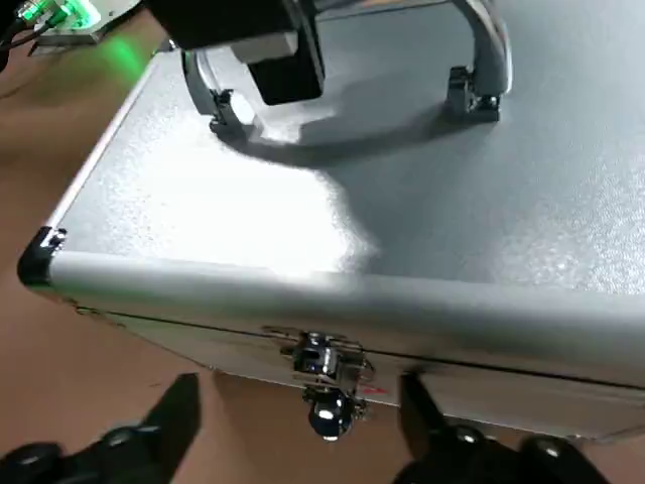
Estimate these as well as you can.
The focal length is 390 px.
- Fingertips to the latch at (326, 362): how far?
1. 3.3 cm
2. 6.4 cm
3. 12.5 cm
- 1
